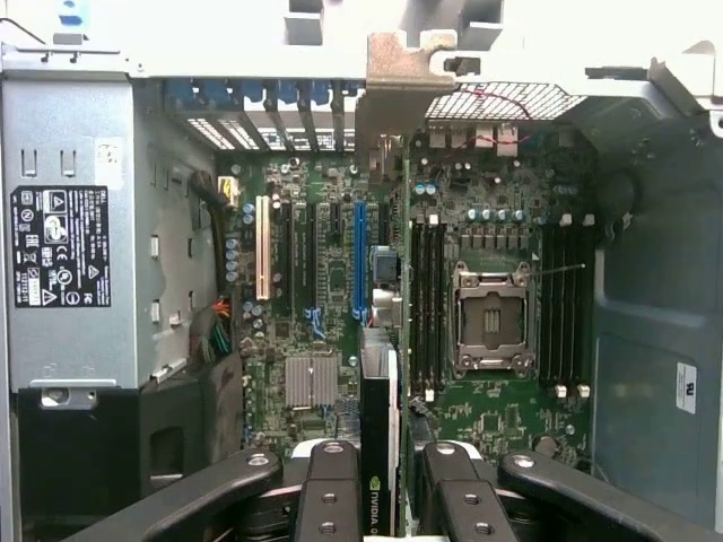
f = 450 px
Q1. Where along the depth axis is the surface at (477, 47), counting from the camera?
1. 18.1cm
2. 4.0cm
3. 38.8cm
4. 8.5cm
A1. 3. 38.8cm

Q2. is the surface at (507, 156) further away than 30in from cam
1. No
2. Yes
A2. 1. No

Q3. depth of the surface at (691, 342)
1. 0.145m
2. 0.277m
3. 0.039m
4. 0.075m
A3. 2. 0.277m

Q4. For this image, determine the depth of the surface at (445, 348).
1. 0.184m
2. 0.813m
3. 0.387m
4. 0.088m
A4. 3. 0.387m

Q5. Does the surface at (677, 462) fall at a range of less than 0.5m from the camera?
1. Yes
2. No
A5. 1. Yes

